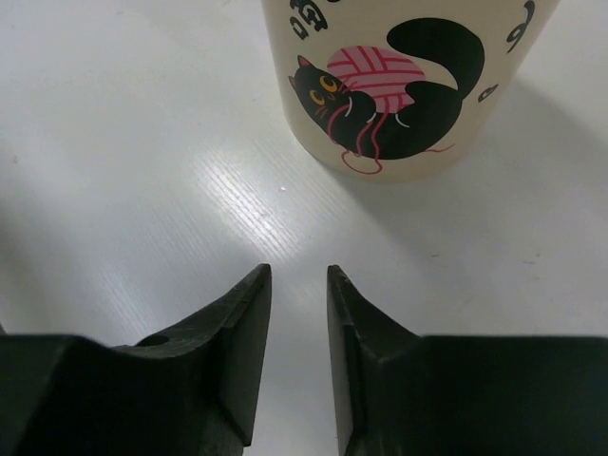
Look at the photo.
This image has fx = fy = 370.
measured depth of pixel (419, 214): 0.344 m
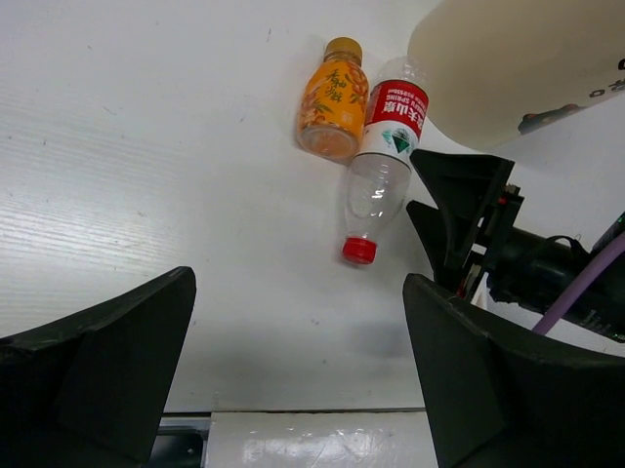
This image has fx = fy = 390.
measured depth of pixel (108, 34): 0.333 m
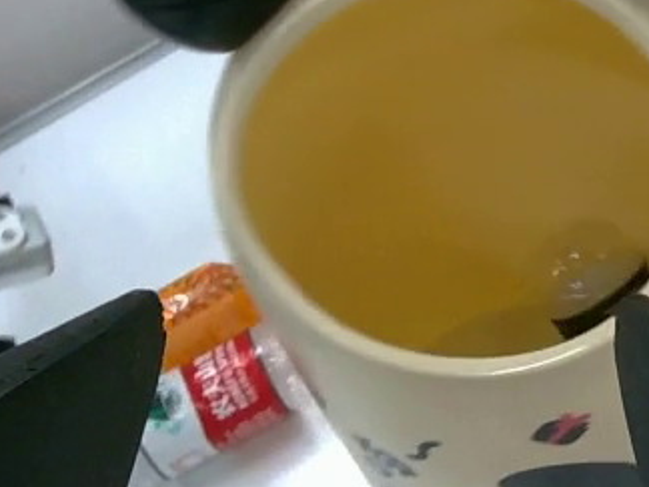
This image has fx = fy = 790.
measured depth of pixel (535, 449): 0.276 m
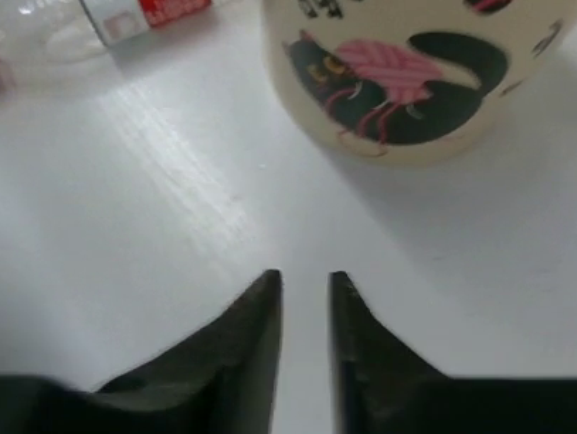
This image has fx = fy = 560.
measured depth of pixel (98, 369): 0.396 m
